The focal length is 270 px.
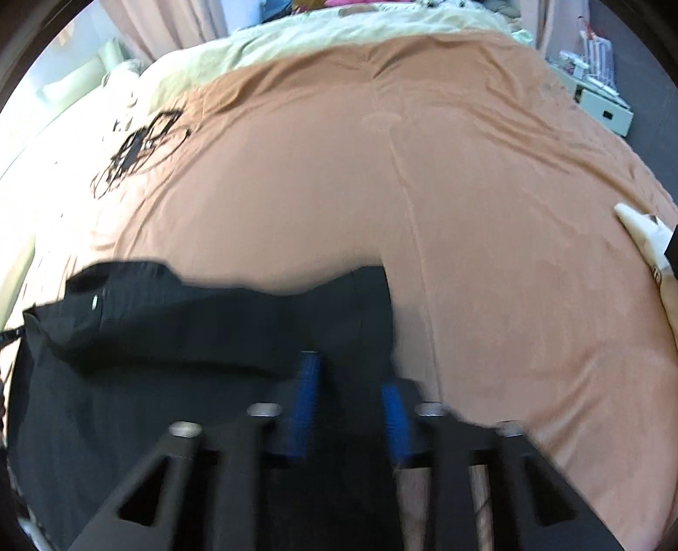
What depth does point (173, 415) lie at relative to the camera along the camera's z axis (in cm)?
13.0

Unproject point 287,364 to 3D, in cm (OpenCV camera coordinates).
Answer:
(-2.9, 5.0, 14.4)

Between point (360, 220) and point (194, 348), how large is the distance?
15.8 centimetres

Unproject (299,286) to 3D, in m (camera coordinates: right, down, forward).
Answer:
(-0.029, 0.008, 0.192)

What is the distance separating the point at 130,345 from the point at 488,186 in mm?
331

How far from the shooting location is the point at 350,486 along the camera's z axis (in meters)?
0.095

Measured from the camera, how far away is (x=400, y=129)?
0.291 meters

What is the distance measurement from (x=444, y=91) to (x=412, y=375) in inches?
16.88

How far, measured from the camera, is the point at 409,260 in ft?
0.612

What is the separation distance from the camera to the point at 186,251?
243mm

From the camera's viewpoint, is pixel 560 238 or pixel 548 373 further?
pixel 560 238

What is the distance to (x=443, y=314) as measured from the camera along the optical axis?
0.522 feet

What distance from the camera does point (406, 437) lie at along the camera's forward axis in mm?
68

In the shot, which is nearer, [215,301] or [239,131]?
[215,301]

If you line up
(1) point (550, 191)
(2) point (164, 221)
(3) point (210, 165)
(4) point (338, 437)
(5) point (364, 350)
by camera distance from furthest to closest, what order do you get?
(3) point (210, 165) → (2) point (164, 221) → (1) point (550, 191) → (5) point (364, 350) → (4) point (338, 437)

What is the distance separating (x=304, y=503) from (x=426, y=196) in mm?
235

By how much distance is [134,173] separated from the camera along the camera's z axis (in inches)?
18.13

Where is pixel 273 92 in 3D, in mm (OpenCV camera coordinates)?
(-140, -389, 461)

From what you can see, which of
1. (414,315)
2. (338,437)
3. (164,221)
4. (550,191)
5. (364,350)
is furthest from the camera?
(164,221)

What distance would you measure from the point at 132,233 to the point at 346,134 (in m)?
0.325

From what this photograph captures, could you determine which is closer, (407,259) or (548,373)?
(548,373)

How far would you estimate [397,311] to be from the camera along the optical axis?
0.547ft

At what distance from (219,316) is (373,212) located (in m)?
0.145
